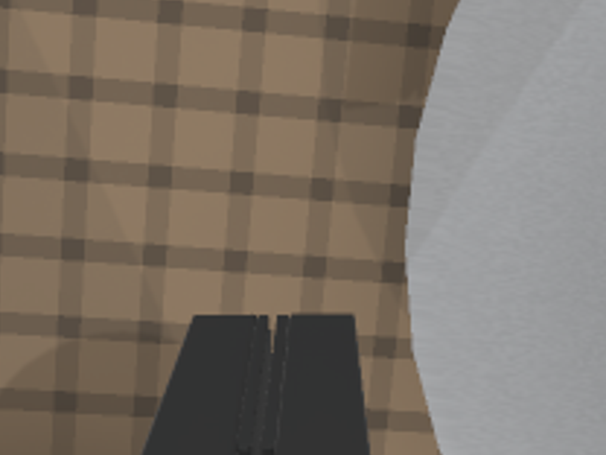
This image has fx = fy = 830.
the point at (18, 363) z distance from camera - 14.4 centimeters
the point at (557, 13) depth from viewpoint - 11.8 centimeters
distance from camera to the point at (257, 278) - 14.1 centimeters
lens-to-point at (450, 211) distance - 12.2 centimeters
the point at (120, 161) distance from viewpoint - 13.6 centimeters
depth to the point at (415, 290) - 12.4 centimeters
